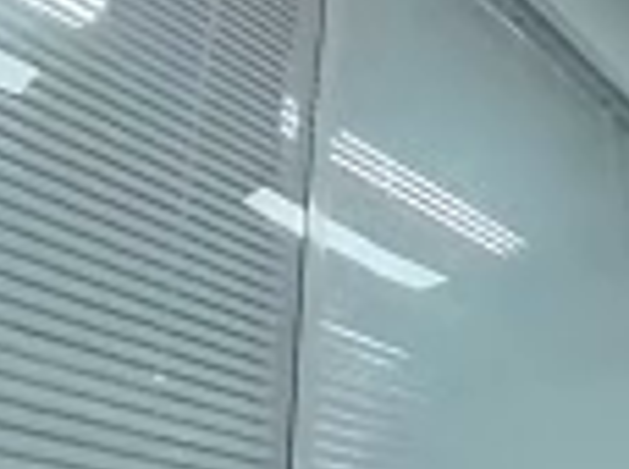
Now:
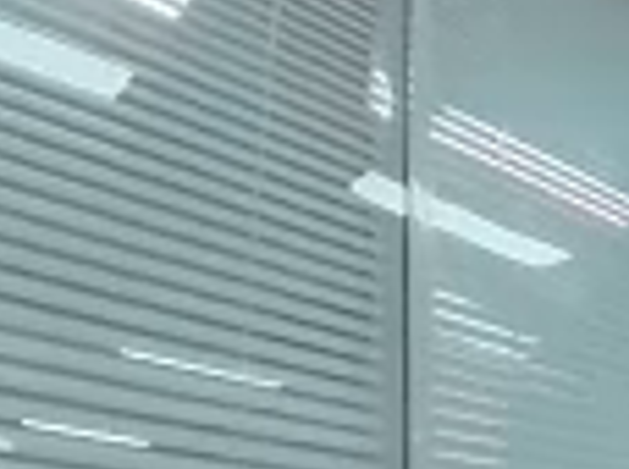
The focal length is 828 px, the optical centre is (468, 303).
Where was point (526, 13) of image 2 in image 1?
[426, 76]
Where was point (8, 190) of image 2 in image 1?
out of view
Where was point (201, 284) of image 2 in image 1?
[131, 309]
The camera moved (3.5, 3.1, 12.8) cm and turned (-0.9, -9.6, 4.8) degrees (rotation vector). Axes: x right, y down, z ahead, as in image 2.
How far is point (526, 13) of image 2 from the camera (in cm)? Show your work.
Same point in image 1: (426, 76)
Lens distortion: too large to triangulate
Depth ~ 113.6 cm
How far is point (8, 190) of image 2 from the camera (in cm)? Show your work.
Same point in image 1: out of view, so can't triangulate
Depth ~ 59.1 cm
